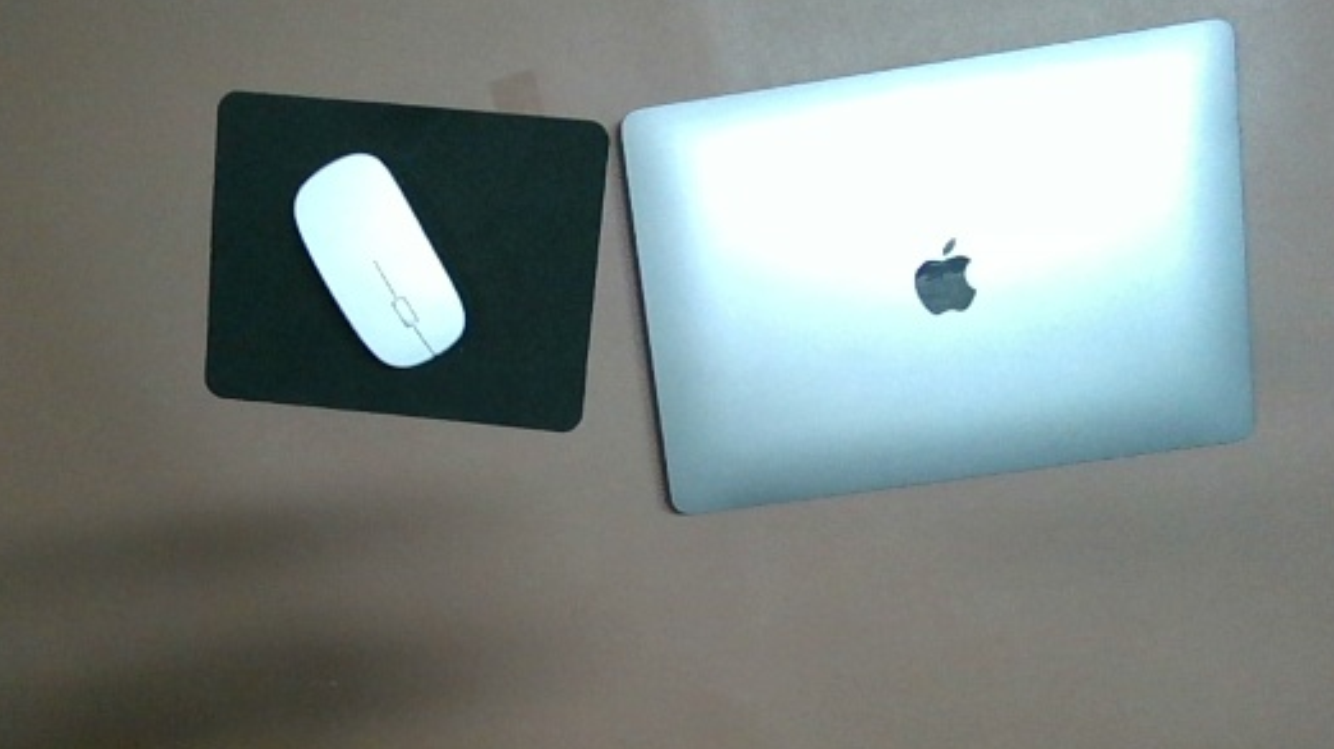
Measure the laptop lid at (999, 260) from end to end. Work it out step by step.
Physical size ≈ 30.4 cm
Opposite edges: (644, 310), (1244, 227)
Size in the image = √((1244 − 644)² + (310 − 227)²) = 606 px
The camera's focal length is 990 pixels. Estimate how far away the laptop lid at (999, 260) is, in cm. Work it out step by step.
Depth = focal length × physical size ÷ size in the image = 990 × 30.4 ÷ 606 = 49.7 cm
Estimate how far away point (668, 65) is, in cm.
50.3
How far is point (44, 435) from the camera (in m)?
0.55
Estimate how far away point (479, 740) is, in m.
0.56
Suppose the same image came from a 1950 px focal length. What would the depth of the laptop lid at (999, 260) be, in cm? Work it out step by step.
Depth = focal length × physical size ÷ size in the image = 1950 × 30.4 ÷ 606 = 97.8 cm
